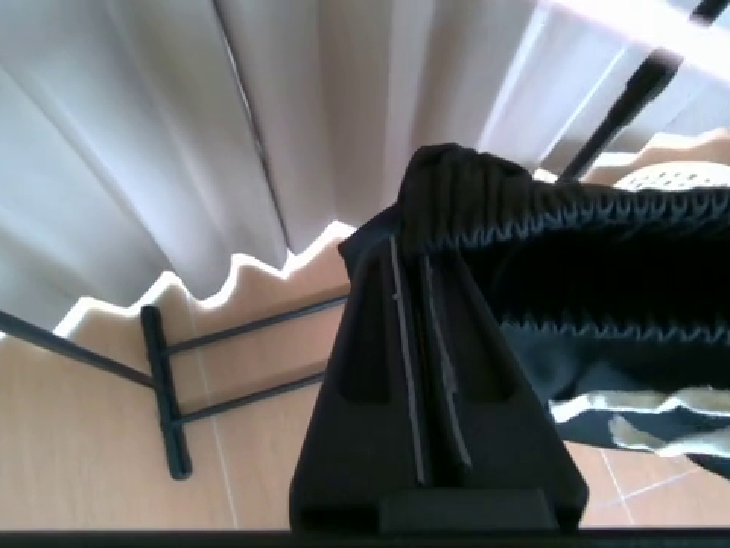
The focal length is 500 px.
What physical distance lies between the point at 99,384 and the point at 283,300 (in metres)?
0.490

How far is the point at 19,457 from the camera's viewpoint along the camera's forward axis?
1.141 metres

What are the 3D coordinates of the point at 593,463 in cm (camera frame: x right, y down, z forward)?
(53.1, 44.0, 113.6)

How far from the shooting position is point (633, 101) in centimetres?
58.0

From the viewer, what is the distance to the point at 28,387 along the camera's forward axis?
3.954 feet

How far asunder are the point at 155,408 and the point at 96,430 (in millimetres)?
140

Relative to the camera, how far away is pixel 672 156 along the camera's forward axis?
4.245 feet

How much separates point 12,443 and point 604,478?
137.3cm

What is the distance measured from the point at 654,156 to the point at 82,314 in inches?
60.27

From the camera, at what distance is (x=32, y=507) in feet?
3.599

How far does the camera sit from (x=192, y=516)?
110.0cm

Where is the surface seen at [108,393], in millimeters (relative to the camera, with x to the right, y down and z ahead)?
(-624, 292, 1208)

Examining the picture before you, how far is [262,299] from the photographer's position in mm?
1315

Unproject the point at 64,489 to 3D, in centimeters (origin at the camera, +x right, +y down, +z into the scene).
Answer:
(-67.8, 48.7, 111.6)

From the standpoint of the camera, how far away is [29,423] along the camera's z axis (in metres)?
1.171

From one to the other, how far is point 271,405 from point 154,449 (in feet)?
0.935

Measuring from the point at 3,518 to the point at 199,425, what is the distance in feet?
1.463

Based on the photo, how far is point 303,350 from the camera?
1287mm
